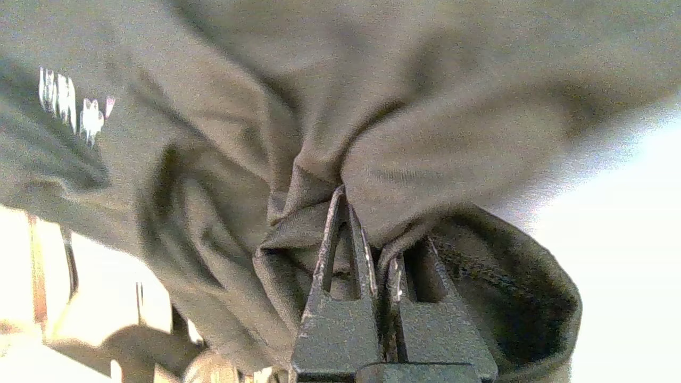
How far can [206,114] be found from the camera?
154 mm

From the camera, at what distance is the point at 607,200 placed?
138 millimetres

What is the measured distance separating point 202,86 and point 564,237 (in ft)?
0.56

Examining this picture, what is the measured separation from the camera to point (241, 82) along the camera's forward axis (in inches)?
5.69

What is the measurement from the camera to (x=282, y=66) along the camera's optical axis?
143mm

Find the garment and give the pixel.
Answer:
[425, 80]

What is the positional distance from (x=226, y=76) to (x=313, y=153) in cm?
5.1

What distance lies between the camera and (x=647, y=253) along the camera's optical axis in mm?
137

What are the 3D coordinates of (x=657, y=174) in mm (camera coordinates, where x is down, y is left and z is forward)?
(-7, -121, 131)

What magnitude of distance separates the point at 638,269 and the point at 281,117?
16.1 centimetres

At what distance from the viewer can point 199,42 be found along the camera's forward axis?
14.6 cm

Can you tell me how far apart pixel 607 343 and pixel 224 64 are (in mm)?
207

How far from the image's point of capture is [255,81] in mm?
143

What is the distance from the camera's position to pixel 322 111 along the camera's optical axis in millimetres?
140

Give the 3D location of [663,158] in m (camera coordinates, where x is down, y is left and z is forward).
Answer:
(-0.013, -0.121, 0.128)
